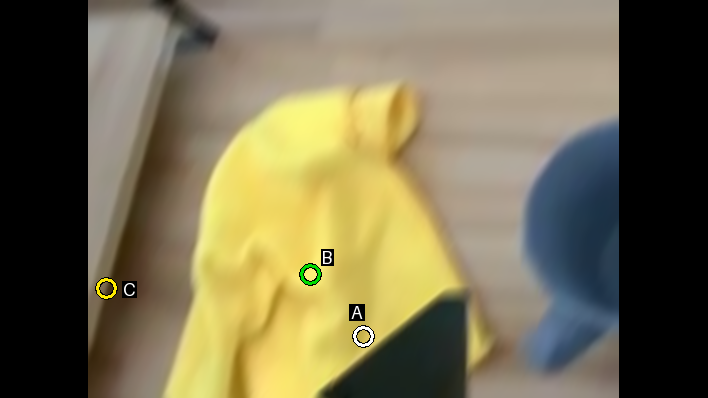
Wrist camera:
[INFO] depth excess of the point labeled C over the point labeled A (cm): 16.3
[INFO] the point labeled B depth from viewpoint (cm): 43.1
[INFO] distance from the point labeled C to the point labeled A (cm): 24.8
